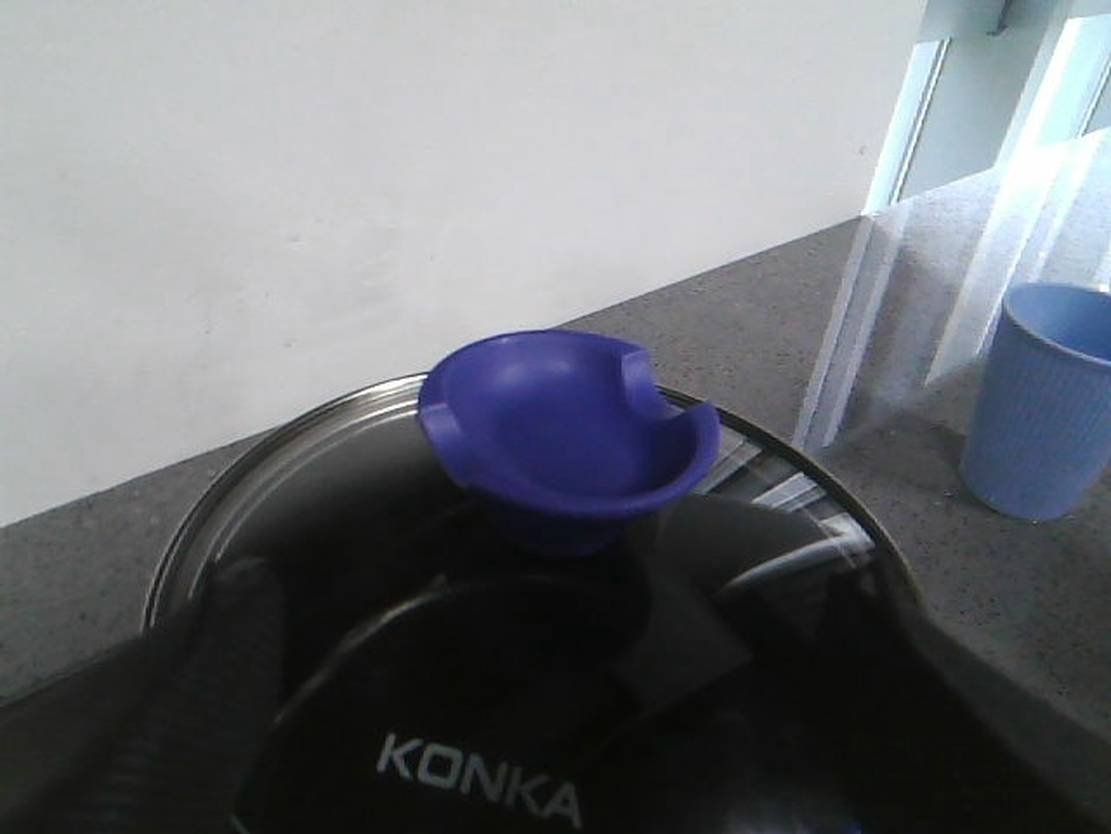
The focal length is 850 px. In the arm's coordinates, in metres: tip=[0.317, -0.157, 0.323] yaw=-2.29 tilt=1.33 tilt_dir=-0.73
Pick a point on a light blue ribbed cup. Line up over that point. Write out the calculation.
Light blue ribbed cup: pixel (1038, 435)
Spot straight below the gripper: (533, 807)
Error right in the image: about 0.240 m
Error up in the image: about 0.242 m
Image right, in the arm's axes = (cos(yaw), sin(yaw)) = (cos(-2.29), sin(-2.29)) = (-0.659, -0.752)
Image up, in the arm's axes = (-sin(yaw), cos(yaw)) = (0.752, -0.659)
Move = error right * image right + error up * image up = 0.240 * (-0.659, -0.752) + 0.242 * (0.752, -0.659) = (0.024, -0.340) m
Goal = tip + move = (0.317, -0.157) + (0.024, -0.340) = (0.341, -0.497) m
Distance to move = sqrt(0.024^2 + (-0.340)^2) = 0.341 m
Lined up before the move (within 0.02 m)? 0.341 >= 0.02, so no
